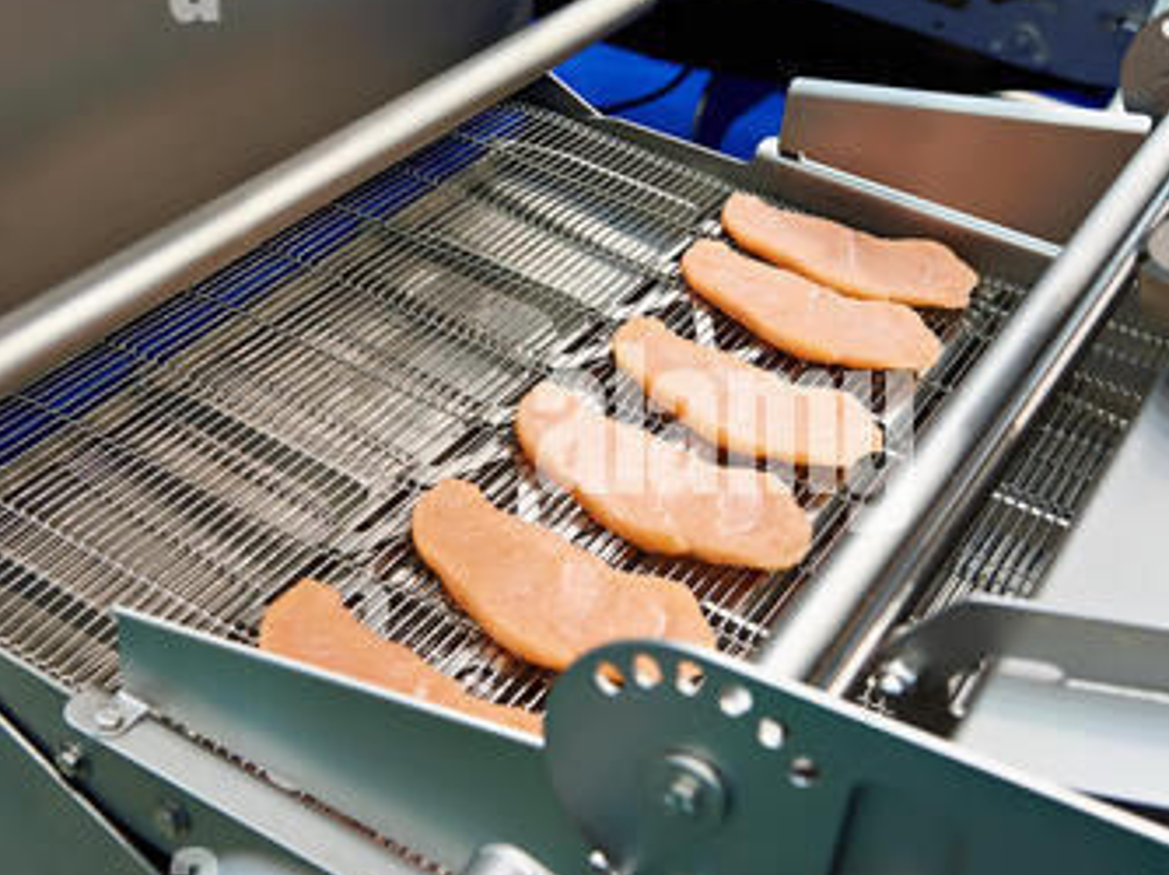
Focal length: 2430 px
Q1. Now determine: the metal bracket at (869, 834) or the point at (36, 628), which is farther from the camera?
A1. It's the point at (36, 628).

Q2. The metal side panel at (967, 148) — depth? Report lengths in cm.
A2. Close to 224.1 cm.

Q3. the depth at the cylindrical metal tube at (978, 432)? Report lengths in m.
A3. It's about 1.759 m away.

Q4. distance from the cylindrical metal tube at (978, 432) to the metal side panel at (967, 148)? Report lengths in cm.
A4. Close to 55.5 cm.

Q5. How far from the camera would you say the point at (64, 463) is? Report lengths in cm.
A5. It's roughly 188.8 cm from the lens.

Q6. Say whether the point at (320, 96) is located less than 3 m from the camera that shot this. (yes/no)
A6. yes

